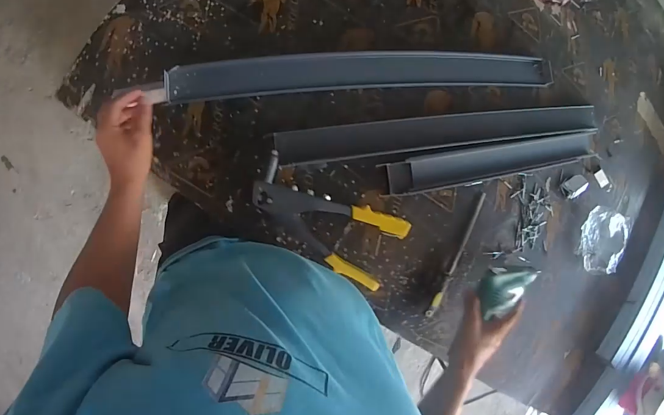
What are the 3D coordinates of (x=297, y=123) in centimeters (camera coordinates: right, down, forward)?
(-5.1, -12.6, 55.2)

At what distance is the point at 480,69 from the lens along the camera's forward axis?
588 mm

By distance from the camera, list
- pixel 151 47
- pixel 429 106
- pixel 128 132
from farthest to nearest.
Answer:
pixel 429 106 → pixel 151 47 → pixel 128 132

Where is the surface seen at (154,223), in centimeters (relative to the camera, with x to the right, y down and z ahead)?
(-61.5, 6.2, 120.9)

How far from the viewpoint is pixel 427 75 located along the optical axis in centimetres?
57.6

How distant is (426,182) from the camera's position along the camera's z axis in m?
0.582

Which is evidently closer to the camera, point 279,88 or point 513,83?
point 279,88

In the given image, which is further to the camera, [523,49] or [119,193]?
[523,49]

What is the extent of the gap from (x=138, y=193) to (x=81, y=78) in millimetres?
263

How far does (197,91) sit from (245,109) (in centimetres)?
7.6

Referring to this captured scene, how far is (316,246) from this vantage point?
560 millimetres

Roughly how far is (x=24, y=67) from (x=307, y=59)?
1.361 meters

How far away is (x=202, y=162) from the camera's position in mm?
524

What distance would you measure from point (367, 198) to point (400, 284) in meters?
0.155

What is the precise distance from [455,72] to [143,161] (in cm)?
49.9

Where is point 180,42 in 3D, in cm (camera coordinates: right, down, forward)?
(-22.6, -25.0, 49.9)

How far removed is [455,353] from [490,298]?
10.2 cm

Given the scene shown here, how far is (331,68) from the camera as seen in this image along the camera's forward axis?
0.543 m

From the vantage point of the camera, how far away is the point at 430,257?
61.6 centimetres

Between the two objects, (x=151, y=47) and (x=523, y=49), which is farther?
(x=523, y=49)

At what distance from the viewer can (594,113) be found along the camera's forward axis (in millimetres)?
652

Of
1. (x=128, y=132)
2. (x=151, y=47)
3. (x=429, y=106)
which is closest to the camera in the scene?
(x=128, y=132)

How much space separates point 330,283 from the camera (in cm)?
43.1
